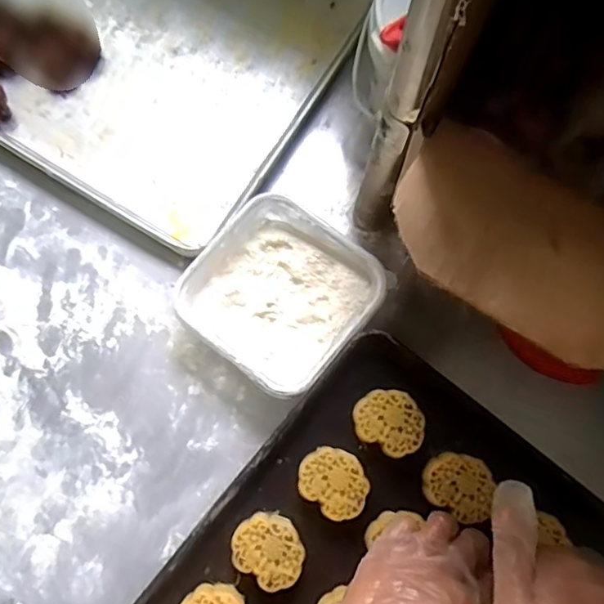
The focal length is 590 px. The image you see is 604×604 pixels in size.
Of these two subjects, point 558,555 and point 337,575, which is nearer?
point 558,555

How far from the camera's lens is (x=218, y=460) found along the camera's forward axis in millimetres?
571

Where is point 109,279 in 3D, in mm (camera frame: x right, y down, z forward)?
(-199, -24, 607)

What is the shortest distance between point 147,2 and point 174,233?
0.281m

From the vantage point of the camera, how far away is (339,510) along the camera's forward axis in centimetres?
49.5

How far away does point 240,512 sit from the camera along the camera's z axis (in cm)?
50.8

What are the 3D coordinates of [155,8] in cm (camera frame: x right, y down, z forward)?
(-16.7, -33.6, 67.0)

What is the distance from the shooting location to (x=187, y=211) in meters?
0.624

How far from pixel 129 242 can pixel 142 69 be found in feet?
0.652

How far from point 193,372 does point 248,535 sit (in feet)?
0.561

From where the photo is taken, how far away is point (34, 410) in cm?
57.6

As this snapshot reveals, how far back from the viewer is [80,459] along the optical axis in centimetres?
56.9

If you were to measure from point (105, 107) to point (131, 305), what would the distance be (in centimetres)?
22.5

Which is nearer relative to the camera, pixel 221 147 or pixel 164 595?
pixel 164 595

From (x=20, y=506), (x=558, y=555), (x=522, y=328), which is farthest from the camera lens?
(x=20, y=506)

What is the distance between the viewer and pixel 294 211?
1.872 feet

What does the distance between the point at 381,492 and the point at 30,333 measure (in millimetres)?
372

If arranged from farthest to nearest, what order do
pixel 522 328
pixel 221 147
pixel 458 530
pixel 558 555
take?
pixel 221 147, pixel 458 530, pixel 558 555, pixel 522 328

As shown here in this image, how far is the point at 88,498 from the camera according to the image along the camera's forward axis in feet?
1.835

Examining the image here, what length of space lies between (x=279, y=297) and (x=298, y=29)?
0.317 m

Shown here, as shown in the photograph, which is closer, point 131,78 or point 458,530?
point 458,530

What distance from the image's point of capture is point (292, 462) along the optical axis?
518 millimetres

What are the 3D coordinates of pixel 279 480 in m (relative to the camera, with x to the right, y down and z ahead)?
(-0.020, 0.154, 0.517)
